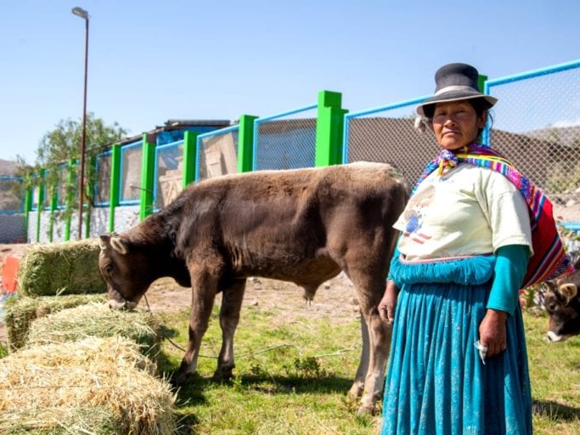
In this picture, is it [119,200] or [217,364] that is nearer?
[217,364]

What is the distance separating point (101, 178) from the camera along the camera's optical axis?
66.9ft

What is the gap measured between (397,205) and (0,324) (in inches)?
276

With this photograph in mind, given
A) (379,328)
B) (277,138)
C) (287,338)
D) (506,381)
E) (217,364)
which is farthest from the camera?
(277,138)

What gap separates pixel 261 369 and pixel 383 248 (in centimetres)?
185

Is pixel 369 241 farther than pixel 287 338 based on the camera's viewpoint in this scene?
No

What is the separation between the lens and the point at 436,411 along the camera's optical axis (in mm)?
2348

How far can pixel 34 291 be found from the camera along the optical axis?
701 cm

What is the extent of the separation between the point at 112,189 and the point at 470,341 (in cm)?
1779

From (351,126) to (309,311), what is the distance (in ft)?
12.1

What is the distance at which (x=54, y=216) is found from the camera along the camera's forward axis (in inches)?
884

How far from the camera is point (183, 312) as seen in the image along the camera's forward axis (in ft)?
27.9

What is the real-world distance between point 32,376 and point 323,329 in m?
4.71

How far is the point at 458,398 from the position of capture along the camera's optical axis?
2.30 meters

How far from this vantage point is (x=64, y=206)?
22.2 m

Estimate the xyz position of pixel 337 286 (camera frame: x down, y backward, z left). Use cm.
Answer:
(124, -1006, -85)

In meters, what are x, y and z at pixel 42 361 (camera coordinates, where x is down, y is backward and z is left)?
(0.90, -3.45, 1.54)

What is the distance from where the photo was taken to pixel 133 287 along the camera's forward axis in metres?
6.32

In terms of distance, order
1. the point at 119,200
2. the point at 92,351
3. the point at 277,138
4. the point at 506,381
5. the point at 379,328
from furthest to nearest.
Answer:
the point at 119,200 → the point at 277,138 → the point at 379,328 → the point at 92,351 → the point at 506,381

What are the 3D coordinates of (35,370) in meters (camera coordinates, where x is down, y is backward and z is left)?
(0.90, -3.25, 1.49)

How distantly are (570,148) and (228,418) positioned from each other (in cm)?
557

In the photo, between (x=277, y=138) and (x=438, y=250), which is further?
(x=277, y=138)

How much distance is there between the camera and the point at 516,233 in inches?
87.3
